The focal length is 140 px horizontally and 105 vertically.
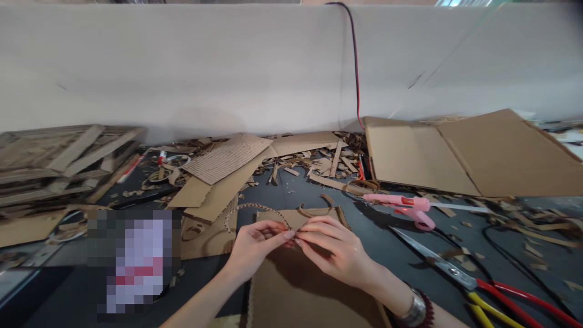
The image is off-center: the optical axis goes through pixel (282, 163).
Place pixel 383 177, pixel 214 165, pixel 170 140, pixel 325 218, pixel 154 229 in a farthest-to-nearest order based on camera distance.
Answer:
pixel 170 140 > pixel 214 165 > pixel 383 177 > pixel 154 229 > pixel 325 218

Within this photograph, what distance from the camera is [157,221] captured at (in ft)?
0.864

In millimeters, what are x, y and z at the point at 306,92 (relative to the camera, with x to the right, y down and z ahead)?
(70, -270, 414)

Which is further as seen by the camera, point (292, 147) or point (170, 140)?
point (170, 140)

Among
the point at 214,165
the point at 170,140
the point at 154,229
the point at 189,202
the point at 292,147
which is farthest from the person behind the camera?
the point at 170,140

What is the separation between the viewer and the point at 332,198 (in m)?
0.346

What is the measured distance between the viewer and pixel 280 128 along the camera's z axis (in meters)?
0.547

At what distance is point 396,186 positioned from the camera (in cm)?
38.4

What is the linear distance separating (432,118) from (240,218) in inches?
32.49

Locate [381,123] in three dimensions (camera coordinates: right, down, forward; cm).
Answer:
(33.9, -17.9, 49.2)

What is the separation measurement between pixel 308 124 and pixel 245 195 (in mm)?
398

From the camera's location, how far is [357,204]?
0.338 metres

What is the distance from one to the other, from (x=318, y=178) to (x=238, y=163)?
23.2 centimetres

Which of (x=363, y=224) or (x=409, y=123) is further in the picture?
(x=409, y=123)

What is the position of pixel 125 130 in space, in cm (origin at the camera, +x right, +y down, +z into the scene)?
(-46.8, -13.1, 43.0)

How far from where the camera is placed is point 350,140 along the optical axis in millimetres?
536

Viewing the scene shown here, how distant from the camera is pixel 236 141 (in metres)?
0.506

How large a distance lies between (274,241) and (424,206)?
261 millimetres

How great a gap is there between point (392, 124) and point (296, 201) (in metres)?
0.482

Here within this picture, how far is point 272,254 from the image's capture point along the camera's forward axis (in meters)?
0.247

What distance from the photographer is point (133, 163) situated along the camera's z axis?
0.466 metres

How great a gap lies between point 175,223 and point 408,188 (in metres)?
0.536

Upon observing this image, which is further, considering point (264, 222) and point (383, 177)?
point (383, 177)
